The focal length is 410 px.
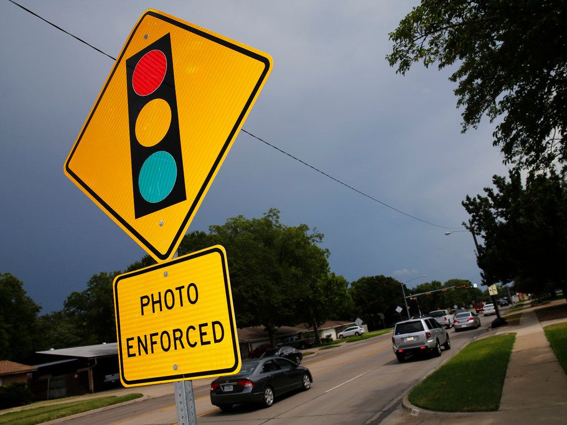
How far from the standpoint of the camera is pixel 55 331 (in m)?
78.5

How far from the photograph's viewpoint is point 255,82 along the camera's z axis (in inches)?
73.1

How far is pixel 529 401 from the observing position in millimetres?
7734

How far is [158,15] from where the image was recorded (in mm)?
2333

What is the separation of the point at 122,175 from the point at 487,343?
795 inches

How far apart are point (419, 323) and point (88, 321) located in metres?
56.5

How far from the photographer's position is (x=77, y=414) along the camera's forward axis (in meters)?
19.2

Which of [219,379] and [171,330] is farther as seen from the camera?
[219,379]

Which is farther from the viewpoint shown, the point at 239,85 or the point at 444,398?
the point at 444,398

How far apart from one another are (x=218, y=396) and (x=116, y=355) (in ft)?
87.9

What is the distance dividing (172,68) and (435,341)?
1928 cm

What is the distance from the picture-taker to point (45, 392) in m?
34.1

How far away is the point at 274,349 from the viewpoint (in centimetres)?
3126

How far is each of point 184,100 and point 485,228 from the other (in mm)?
34686

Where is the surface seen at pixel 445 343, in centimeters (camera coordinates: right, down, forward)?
(821, 667, 2094)

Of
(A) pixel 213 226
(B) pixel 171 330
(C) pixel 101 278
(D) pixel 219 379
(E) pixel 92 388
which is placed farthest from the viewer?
(C) pixel 101 278

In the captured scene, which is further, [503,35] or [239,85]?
[503,35]

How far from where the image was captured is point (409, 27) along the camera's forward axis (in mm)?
9636

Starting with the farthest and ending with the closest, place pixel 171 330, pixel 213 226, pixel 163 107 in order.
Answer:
1. pixel 213 226
2. pixel 163 107
3. pixel 171 330

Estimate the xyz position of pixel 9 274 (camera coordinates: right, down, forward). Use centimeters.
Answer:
(-3521, 791, 5364)

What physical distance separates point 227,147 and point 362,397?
11565 millimetres

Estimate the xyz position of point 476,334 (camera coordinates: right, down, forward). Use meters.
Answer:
(13.00, 8.22, 27.77)

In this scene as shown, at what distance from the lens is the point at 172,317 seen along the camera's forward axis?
1.75 meters
